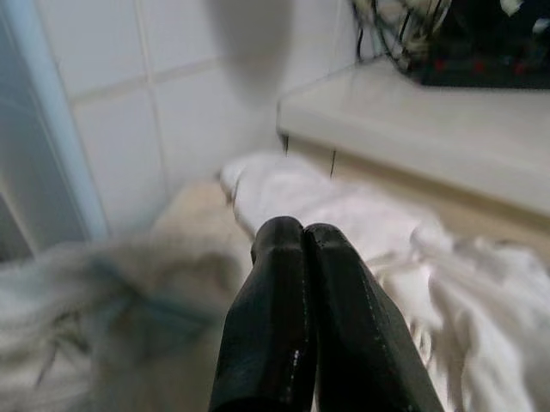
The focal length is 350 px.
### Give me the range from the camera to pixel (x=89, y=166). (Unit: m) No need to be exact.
~0.21 m

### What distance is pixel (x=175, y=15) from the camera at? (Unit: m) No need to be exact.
~0.22 m

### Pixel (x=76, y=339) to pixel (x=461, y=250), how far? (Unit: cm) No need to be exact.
~24 cm

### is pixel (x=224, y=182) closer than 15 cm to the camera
No

